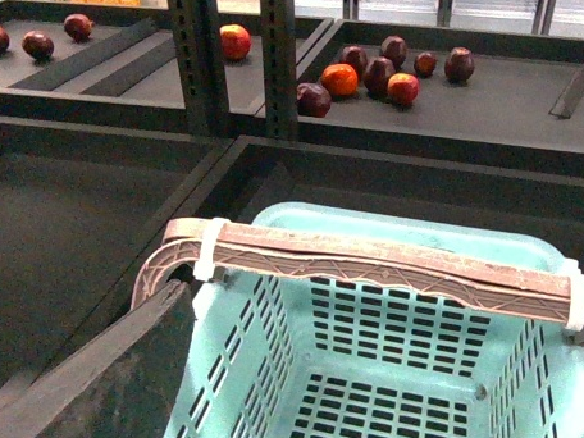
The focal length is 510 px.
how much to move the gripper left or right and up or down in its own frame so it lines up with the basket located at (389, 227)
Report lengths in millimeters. right 30 mm, down 207 mm
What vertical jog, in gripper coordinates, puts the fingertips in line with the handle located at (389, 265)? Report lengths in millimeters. down 103 mm
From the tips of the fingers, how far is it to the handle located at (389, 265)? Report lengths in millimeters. 173 mm
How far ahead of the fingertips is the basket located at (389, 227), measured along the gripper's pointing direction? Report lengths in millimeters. 326 mm
